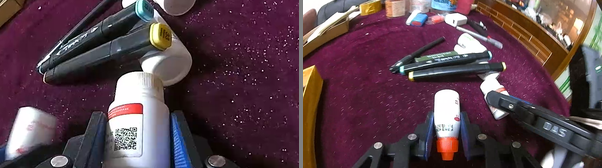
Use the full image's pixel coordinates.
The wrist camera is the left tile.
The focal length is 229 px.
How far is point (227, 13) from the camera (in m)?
0.16
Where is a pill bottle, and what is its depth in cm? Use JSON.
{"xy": [138, 126], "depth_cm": 10.6}
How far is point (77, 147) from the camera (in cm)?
9.1
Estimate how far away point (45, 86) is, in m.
0.23
